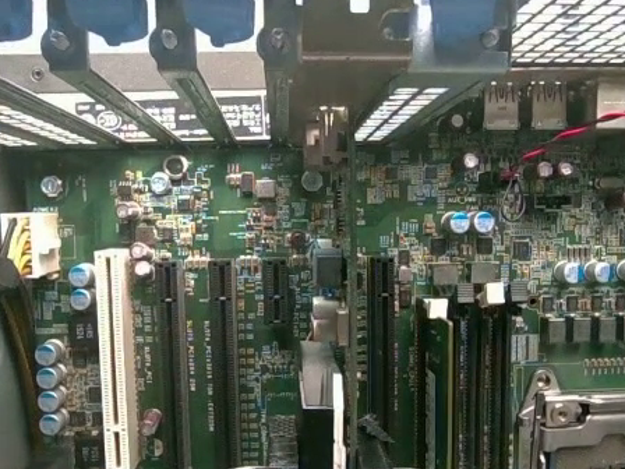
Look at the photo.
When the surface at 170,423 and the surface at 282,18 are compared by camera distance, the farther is the surface at 170,423.
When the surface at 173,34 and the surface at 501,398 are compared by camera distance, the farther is the surface at 501,398.
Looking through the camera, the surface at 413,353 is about 21.9 centimeters away.
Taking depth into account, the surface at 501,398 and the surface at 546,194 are 8.3 centimeters apart.
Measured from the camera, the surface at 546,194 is 22.0 centimeters away.
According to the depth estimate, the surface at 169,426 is 21.2 centimeters from the camera.
